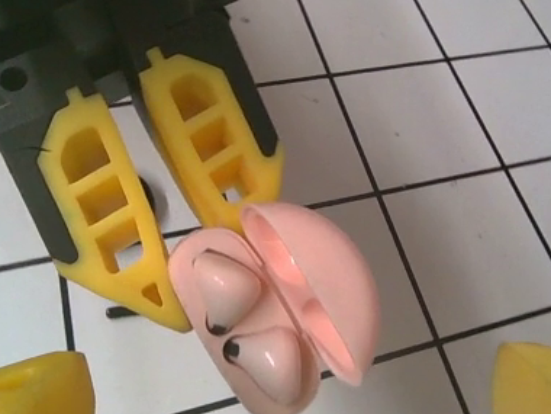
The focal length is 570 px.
Please work out how wide the pink charging case @ column 282, row 304 is. A rough figure will do.
Answer: around 0.04 m
Looking at this photo, what's the depth of the earbud @ column 268, row 355? A rough figure will do.
Answer: around 0.13 m
